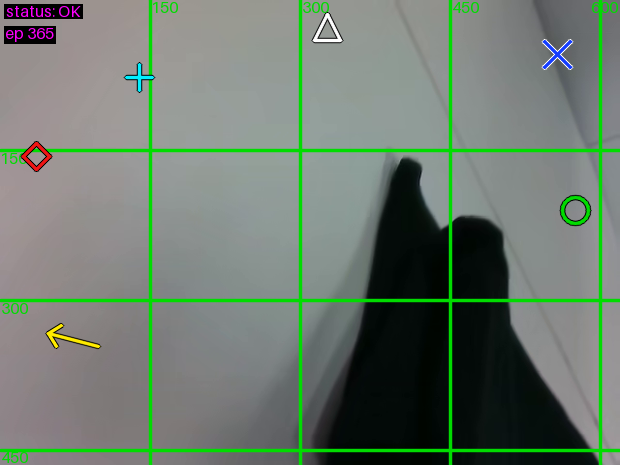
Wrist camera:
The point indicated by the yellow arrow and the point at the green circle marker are 30 inches apart.
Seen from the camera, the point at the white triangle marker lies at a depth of 11 inches.
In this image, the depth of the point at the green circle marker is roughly 30 inches.
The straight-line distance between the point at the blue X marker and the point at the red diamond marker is 37 inches.
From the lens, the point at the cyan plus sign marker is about 6 inches away.
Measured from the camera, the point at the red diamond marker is 5 inches away.
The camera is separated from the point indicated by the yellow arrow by 5 inches.
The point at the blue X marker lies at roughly 36 inches from the camera.
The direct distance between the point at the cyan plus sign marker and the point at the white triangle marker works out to 5 inches.
